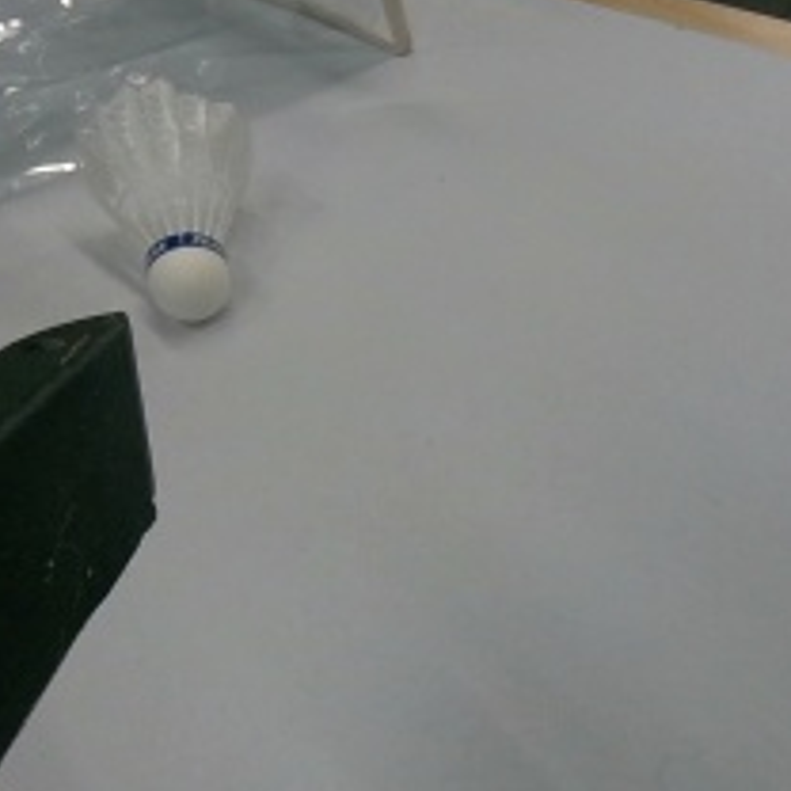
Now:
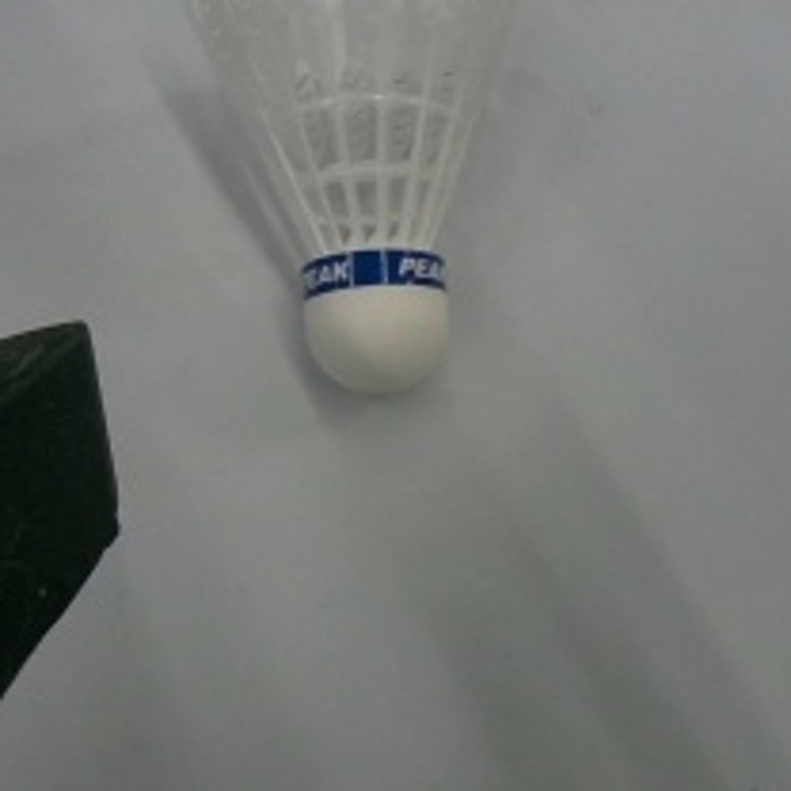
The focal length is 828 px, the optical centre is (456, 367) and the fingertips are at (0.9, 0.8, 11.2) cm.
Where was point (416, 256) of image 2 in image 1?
[203, 237]
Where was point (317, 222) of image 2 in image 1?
[150, 233]
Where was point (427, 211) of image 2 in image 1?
[209, 218]
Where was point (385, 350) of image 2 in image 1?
[192, 280]
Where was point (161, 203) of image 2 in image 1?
[73, 282]
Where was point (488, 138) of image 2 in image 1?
[258, 225]
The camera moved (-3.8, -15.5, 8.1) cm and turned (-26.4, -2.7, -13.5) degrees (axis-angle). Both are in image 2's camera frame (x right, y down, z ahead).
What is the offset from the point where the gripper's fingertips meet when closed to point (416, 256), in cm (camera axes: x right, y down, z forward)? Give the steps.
Match in image 1: (203, 237)
Lens distortion: small
With the camera's turn undone = (203, 237) rotated by (26.4, 2.7, 13.5) degrees = (290, -281)
Parallax in y = -281 − 256 = -537 px
Pixels from centre = -281 − 367 = -648 px
Depth = (focal length × move down − pixels from centre × move ahead) ÷ parallax = (828 × (-15.5) − (-648) × 8.1) ÷ (-537) = (-12834 − (-5248.8)) ÷ (-537) = -7585.2 ÷ (-537) = 14.1 cm
Right of the camera = (x − centre x) × depth ÷ focal length = (416 − 456) × 14.1 ÷ 828 = -0.7 cm
Down from the camera = (y − centre y) × depth ÷ focal length = (256 − 367) × 14.1 ÷ 828 = -1.9 cm
Offset = (right, down, depth) − fingertips = (-0.7, -1.9, 14.1) − (0.9, 0.8, 11.2) = (-1.6, -2.7, 2.9) cm
Would the fingertips close on that exact spot? no
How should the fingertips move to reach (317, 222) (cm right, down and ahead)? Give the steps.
Match in image 1: (150, 233)
Lens distortion: small
With the camera's turn undone = (150, 233) rotated by (26.4, 2.7, 13.5) degrees = (227, -302)
Parallax in y = -302 − 222 = -524 px
Pixels from centre = -302 − 367 = -669 px
Depth = (focal length × move down − pixels from centre × move ahead) ÷ parallax = (828 × (-15.5) − (-669) × 8.1) ÷ (-524) = (-12834 − (-5418.9)) ÷ (-524) = -7415.1 ÷ (-524) = 14.2 cm
Right of the camera = (x − centre x) × depth ÷ focal length = (317 − 456) × 14.2 ÷ 828 = -2.4 cm
Down from the camera = (y − centre y) × depth ÷ focal length = (222 − 367) × 14.2 ÷ 828 = -2.5 cm
Offset = (right, down, depth) − fingertips = (-2.4, -2.5, 14.2) − (0.9, 0.8, 11.2) = (-3.3, -3.3, 3.0) cm
Would the fingertips close on that exact spot? no
